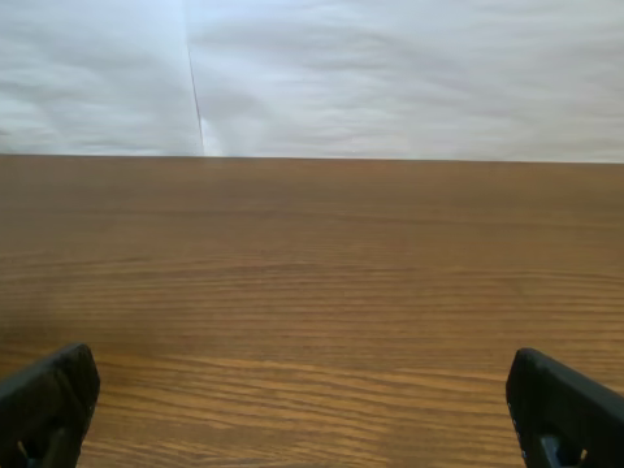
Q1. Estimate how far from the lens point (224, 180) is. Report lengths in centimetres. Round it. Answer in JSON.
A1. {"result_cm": 57}

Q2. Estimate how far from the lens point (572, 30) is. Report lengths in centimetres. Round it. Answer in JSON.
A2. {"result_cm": 51}

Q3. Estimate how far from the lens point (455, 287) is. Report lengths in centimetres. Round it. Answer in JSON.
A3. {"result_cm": 38}

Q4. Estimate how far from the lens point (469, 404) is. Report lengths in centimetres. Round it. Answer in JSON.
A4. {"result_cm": 28}

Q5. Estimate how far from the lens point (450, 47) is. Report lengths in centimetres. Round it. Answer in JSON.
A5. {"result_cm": 53}

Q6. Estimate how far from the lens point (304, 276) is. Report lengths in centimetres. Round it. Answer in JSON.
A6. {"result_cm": 40}

